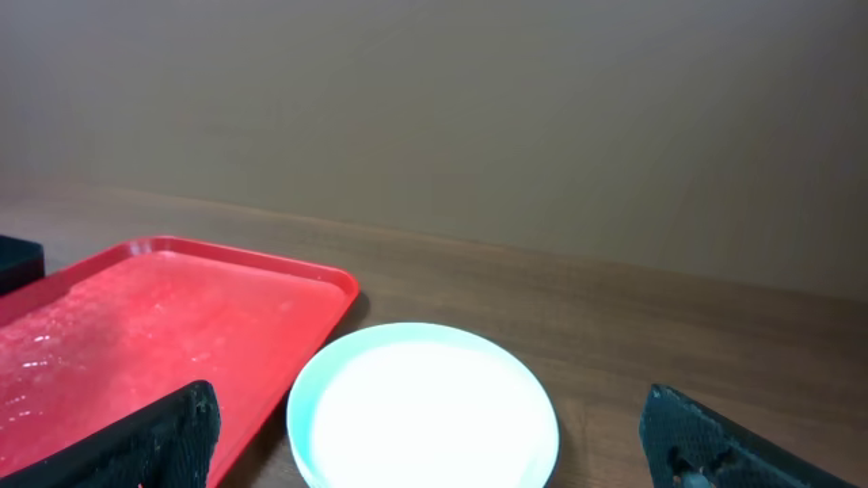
1. Left or right: which way must the jaws travel to line up with the tray located at [176, 311]? Reply in plain English.
The tray located at [176, 311] lies to the gripper's left.
2. What's the approach distance from the fingertips to the tray located at [176, 311]? Give it in cm. Reply in plain English.
Measured along the approach axis, the fingertips are short of the tray located at [176, 311] by 28.3 cm.
